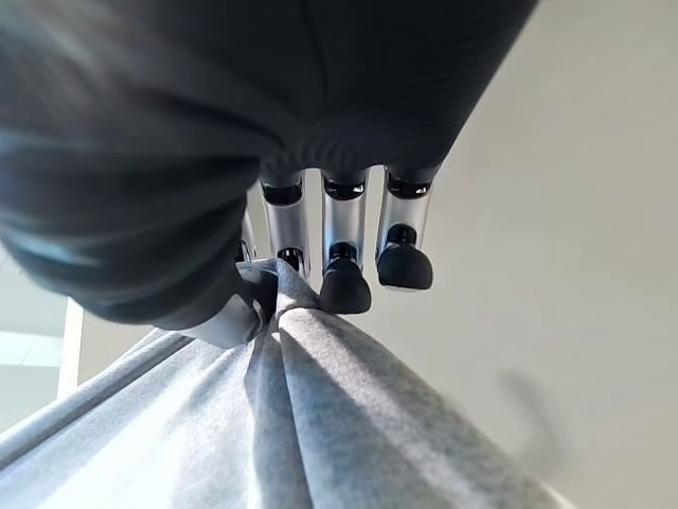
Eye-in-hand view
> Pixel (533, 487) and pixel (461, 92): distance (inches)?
3.2 inches
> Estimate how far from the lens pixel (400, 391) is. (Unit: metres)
0.084 metres
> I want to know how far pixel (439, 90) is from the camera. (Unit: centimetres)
6.3 centimetres
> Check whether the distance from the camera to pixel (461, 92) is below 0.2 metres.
yes
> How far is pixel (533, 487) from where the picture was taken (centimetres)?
6.9 centimetres
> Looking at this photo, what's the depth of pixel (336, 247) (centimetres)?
14.6 centimetres
